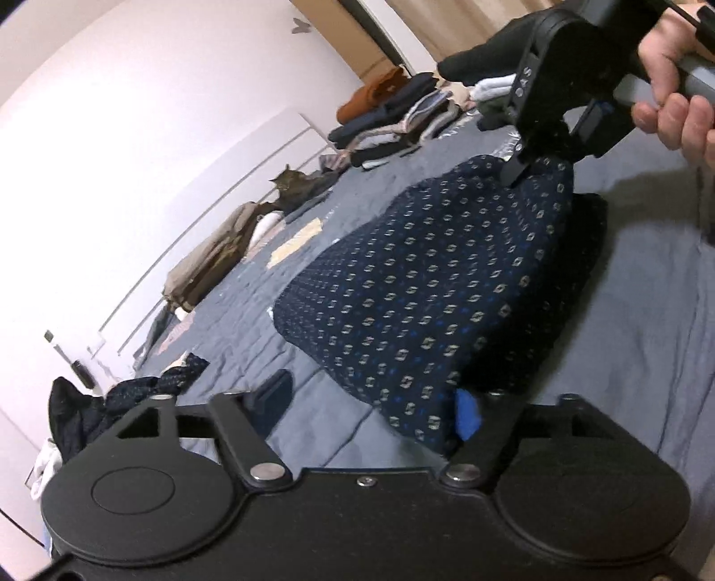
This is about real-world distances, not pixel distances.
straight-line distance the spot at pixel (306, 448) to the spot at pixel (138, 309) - 1.74 m.
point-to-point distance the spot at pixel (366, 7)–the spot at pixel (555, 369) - 2.20 m.
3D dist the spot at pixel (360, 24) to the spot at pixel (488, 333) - 2.23 m.
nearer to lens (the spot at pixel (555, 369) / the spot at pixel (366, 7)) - The spot at pixel (555, 369).
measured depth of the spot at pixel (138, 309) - 1.51 m.
